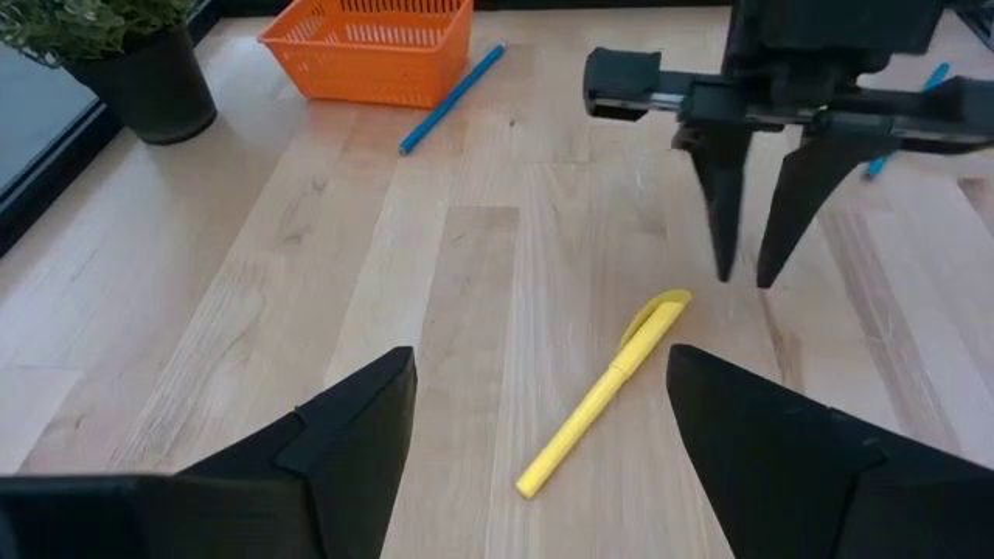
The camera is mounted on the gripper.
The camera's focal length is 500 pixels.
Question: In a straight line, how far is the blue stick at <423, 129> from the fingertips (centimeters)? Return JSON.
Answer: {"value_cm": 32.1}

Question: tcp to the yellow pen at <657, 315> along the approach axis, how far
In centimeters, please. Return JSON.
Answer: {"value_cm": 15.0}

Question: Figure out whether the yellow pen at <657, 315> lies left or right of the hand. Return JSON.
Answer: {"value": "right"}

